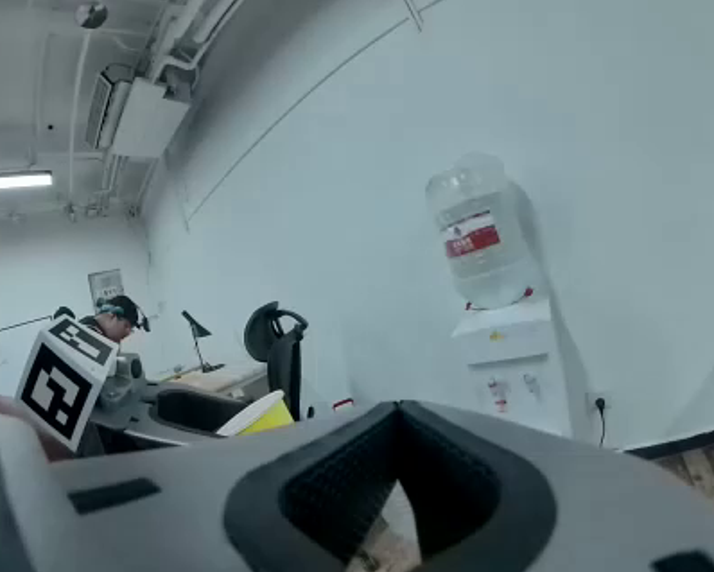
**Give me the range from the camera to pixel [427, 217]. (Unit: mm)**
976

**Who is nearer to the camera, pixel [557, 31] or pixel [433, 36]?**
pixel [557, 31]

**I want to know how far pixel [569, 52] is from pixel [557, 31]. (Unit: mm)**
99

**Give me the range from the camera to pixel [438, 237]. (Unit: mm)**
968

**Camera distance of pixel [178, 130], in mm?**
2115

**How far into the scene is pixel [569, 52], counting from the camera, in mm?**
522

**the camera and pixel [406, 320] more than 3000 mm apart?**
no

